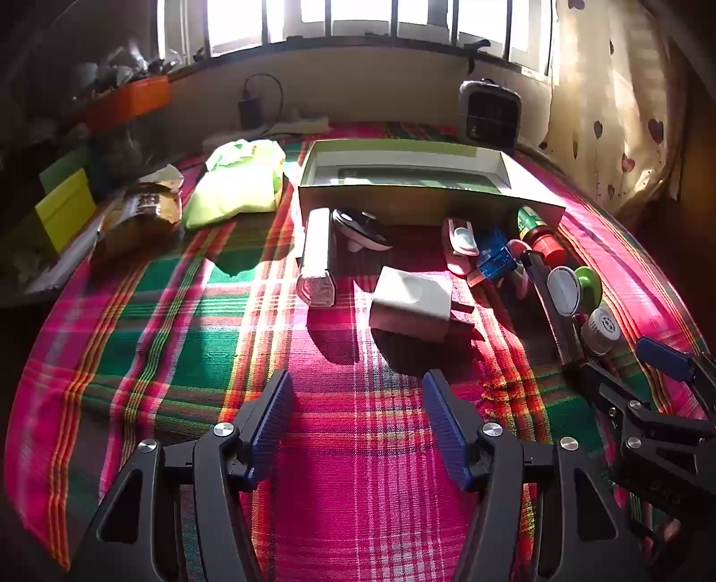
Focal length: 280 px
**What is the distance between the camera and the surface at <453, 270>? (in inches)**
About 7.0 in

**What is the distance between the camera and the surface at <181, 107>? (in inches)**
About 16.7 in

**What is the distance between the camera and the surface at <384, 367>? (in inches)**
About 5.2 in

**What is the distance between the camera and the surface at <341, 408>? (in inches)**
About 4.6 in

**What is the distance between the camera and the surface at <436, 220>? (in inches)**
About 8.2 in

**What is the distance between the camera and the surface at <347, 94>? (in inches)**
About 18.8 in

